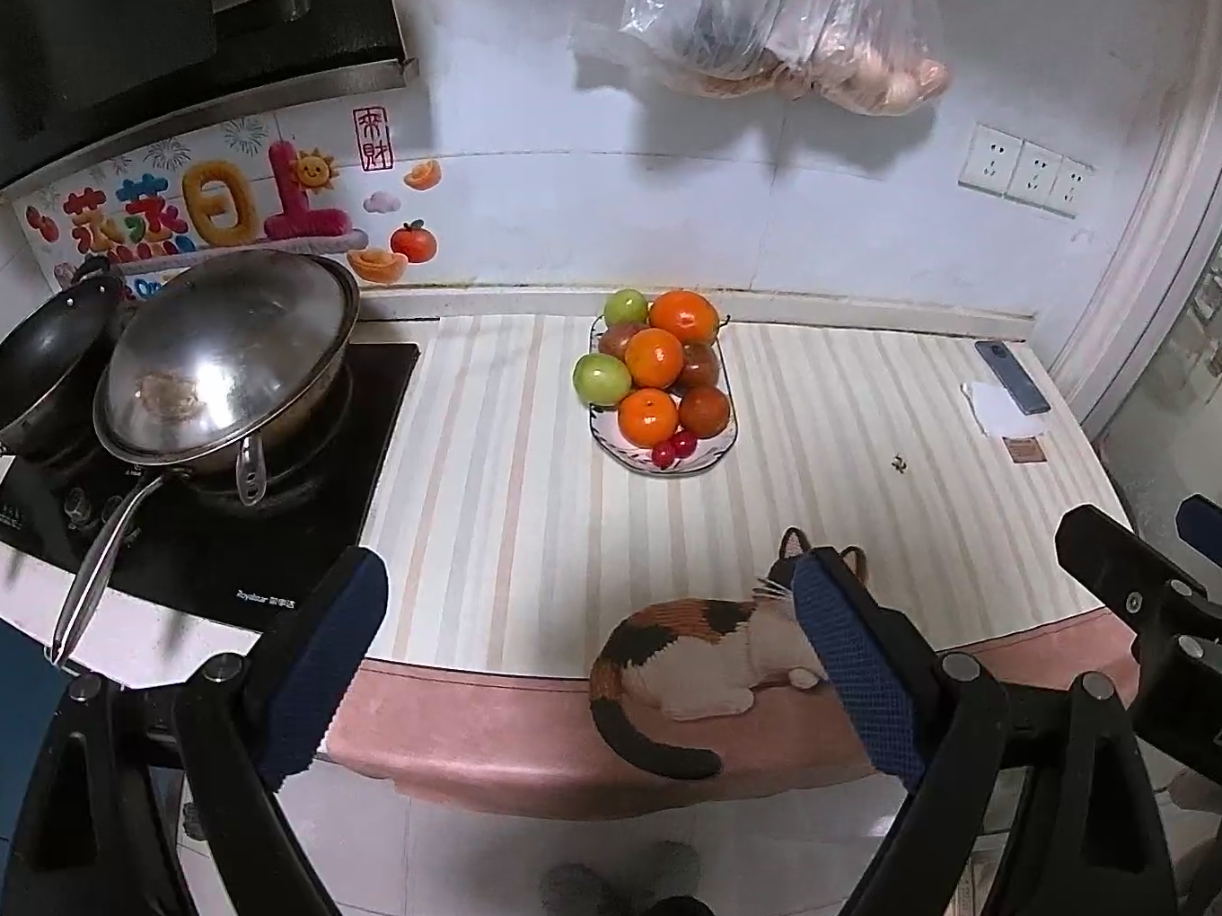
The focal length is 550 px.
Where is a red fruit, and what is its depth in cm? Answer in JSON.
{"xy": [411, 239], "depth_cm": 66.4}
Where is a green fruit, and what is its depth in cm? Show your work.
Position in the image: (601, 381)
Edge pixels: (572, 374), (631, 387)
Apparent size = sqrt((631 - 572)^2 + (387 - 374)^2) = 60 px
True size ≈ 6.2 cm
Depth = focal length * true size / apparent size = 550 * 6.2 / 60 = 56.8 cm
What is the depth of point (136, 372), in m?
0.380
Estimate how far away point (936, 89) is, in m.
0.415
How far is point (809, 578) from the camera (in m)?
0.106
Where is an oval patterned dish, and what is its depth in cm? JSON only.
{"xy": [710, 450], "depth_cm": 56.1}
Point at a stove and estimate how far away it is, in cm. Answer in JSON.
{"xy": [197, 555], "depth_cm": 46.2}
